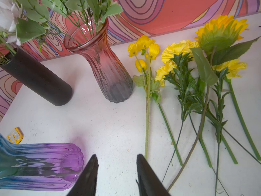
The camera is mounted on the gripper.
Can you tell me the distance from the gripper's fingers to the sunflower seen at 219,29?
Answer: 32 cm.
